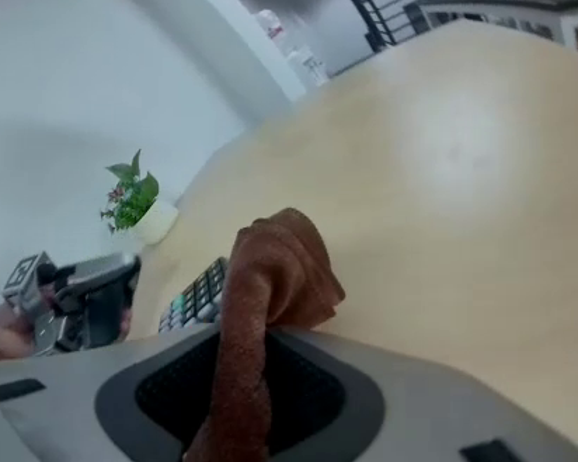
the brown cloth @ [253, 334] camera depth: 91 millimeters
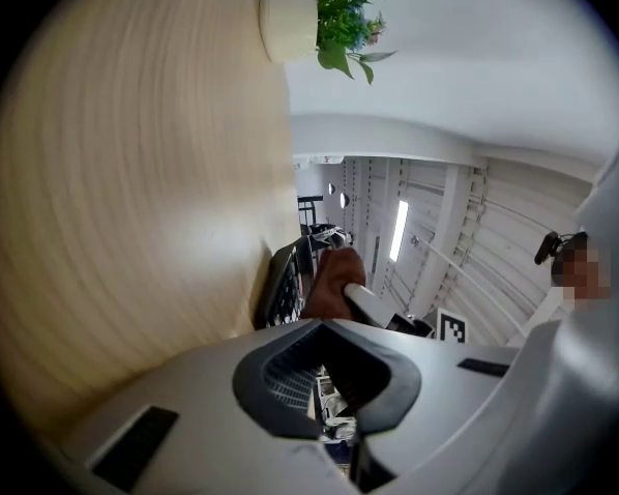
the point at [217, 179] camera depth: 81 millimeters
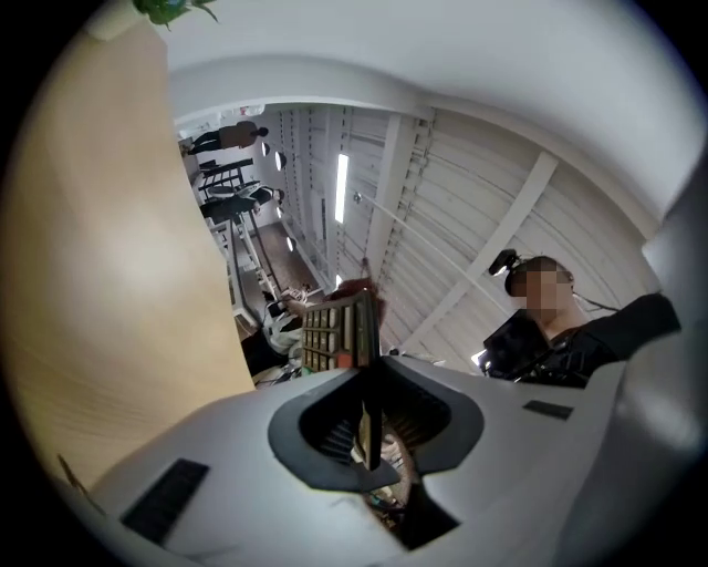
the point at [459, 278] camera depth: 2196 millimeters
